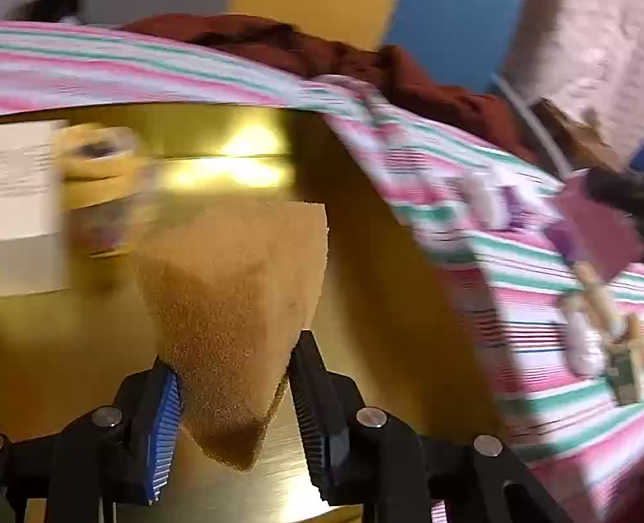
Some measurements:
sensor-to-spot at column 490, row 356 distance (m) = 0.295
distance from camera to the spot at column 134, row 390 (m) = 0.084
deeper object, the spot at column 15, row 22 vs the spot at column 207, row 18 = spot at column 207, row 18
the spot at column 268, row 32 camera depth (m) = 0.605
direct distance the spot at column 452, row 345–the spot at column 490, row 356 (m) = 0.095
